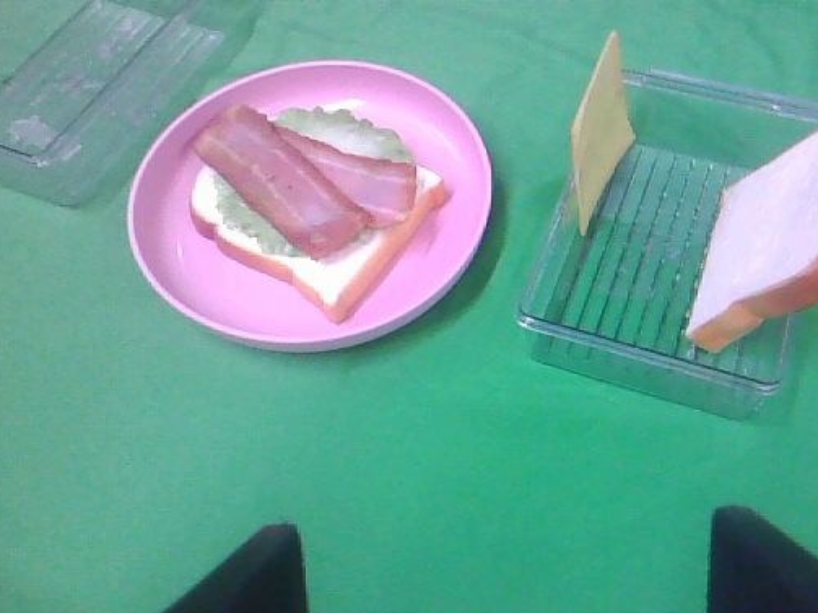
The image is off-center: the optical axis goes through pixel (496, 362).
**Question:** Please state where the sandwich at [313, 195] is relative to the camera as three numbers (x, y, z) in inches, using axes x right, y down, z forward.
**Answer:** [-4.0, -3.6, 18.0]

